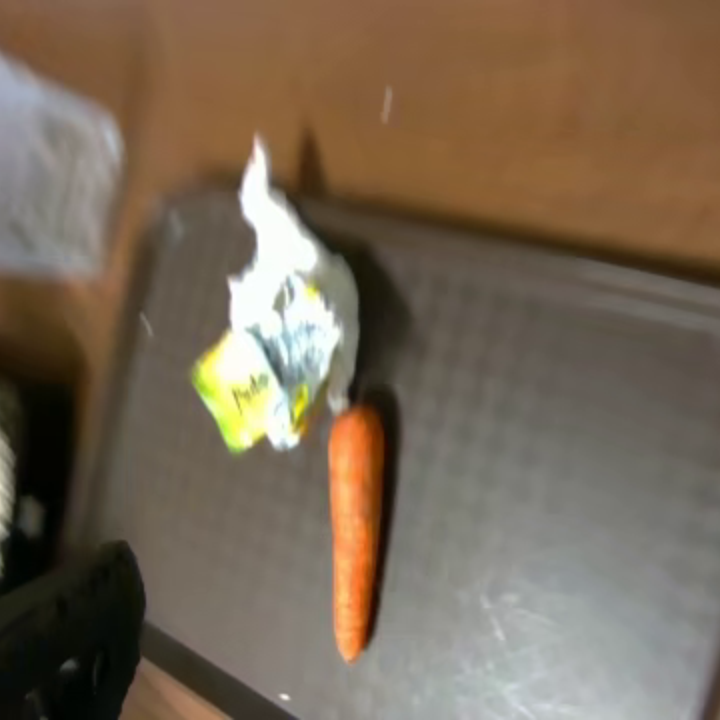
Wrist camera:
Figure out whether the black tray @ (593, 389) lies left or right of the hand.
right
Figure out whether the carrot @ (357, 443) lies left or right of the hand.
left
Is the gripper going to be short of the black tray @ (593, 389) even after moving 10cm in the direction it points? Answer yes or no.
Yes.
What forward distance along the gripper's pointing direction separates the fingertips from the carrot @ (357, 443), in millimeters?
210
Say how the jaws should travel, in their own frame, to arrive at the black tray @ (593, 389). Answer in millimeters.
70 right, 70 down, 202 forward
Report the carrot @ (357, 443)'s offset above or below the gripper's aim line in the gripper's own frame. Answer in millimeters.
105 down
